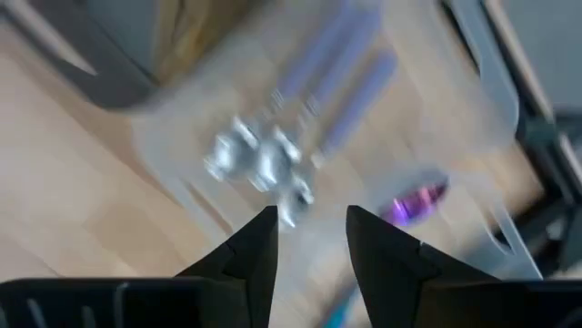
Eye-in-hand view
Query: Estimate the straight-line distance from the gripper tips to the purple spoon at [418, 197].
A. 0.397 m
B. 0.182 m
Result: B
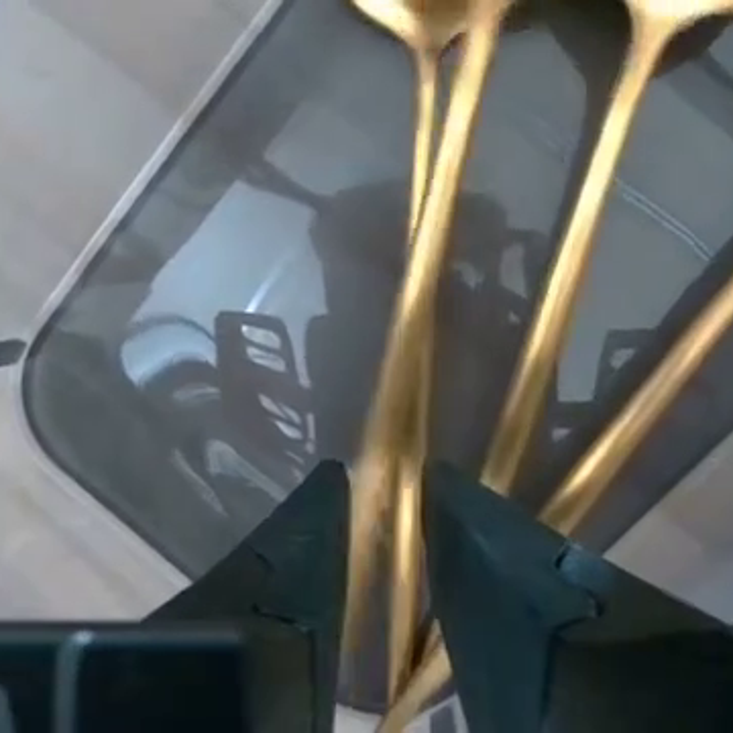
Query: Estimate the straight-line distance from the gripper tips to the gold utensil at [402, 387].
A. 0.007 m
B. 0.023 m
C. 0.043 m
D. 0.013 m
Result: B
